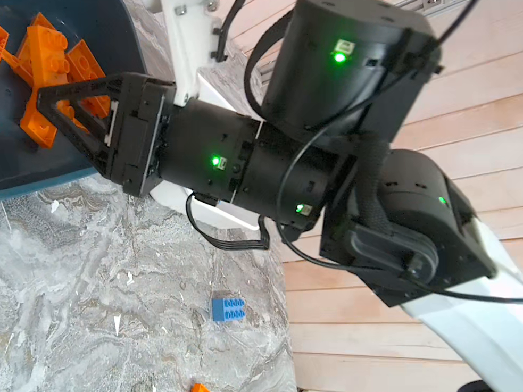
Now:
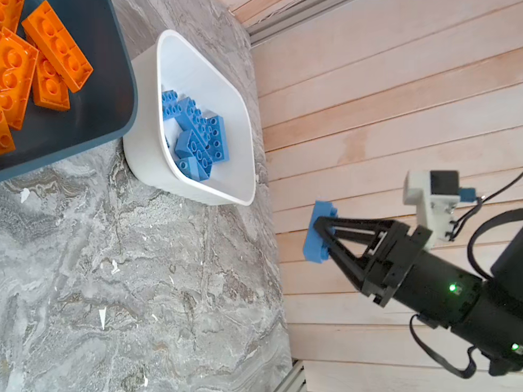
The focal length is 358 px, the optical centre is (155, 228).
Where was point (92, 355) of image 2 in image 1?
[106, 358]
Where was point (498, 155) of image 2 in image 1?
[499, 194]
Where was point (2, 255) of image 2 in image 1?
[33, 257]
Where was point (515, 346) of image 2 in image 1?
moved
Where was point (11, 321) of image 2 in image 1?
[37, 318]
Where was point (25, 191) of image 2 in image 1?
[55, 203]
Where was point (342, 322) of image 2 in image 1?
[348, 353]
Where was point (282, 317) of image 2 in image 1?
[287, 345]
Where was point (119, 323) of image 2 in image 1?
[132, 331]
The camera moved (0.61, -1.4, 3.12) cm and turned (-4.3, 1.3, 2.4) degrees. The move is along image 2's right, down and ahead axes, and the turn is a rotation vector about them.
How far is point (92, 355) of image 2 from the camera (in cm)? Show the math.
Same point in image 1: (106, 358)
Lens distortion: small, but non-square pixels can throw off triangulation
Depth by eye ≈ 33.4 cm
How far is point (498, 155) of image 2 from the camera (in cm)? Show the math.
Same point in image 1: (499, 194)
Lens distortion: small
With the camera's turn undone = (499, 194) rotated by (4.3, -1.3, -2.4) degrees = (485, 154)
Parallax in x = 485 - 498 = -13 px
Pixels from centre = 485 - 155 = 330 px
Depth = (focal length * move right - pixels from centre * move ahead) / parallax = (358 * 0.61 - 330 * 3.12) / (-13) = (218.38 - 1029.6) / (-13) = -811.22 / (-13) = 62.4 cm
